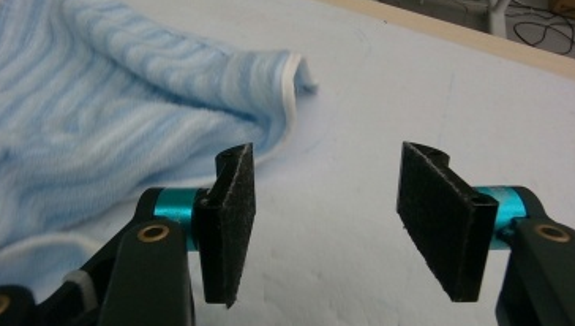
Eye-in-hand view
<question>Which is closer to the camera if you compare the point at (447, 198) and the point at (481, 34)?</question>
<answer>the point at (447, 198)</answer>
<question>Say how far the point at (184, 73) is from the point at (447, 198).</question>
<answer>19.5 cm</answer>
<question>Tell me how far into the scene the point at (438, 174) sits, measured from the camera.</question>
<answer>8.2 cm</answer>
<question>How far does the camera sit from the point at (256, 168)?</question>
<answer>20.4 cm</answer>
